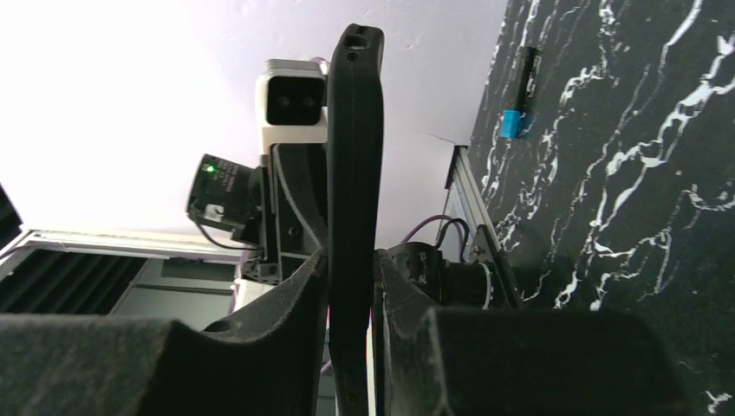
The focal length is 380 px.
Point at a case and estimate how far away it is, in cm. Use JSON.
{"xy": [354, 130], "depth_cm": 10.1}
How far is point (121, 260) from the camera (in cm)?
315.2
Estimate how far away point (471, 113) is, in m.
0.67
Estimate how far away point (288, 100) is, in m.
0.27
